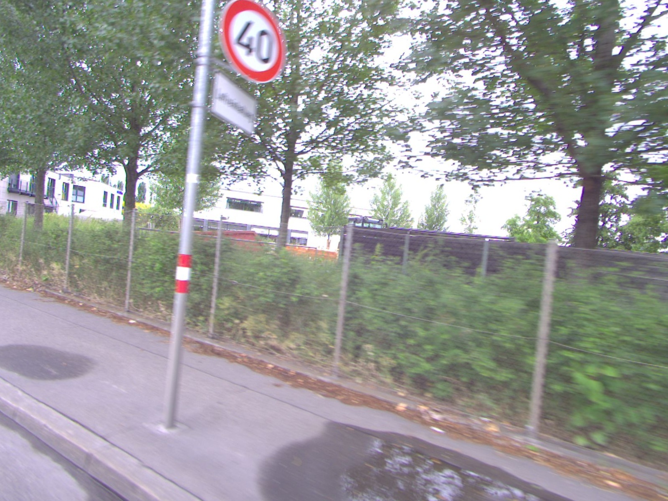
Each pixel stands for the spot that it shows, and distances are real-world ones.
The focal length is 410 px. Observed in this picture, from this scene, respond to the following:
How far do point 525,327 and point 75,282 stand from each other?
311 inches

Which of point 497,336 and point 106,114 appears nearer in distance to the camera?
point 497,336

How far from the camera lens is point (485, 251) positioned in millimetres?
10538

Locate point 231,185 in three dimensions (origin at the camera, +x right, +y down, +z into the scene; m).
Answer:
(-1.93, -1.18, 7.95)

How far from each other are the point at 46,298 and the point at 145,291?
2.27 metres

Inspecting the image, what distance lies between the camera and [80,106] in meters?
7.75

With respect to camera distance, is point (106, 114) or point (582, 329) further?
point (106, 114)

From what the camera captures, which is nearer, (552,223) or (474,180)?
(474,180)

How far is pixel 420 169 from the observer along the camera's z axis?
5839mm

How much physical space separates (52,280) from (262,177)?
174 inches

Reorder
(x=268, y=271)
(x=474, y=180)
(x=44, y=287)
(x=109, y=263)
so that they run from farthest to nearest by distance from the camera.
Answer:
(x=44, y=287) → (x=109, y=263) → (x=474, y=180) → (x=268, y=271)

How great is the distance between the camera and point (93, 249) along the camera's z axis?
778cm

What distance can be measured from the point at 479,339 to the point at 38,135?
8.97 meters

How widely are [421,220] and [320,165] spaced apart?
40.1m

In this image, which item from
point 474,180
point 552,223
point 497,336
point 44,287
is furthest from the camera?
point 552,223

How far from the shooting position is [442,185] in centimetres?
578

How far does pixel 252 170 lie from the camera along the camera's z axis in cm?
845

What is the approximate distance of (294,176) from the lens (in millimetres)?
7332

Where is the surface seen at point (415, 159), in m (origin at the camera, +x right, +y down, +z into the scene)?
(0.92, -0.98, 4.57)

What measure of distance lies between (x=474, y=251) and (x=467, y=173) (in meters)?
5.97

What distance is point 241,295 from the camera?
17.9 feet

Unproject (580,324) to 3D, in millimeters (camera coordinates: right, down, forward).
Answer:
(1971, 566, 3174)

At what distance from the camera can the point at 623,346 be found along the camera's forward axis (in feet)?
9.79
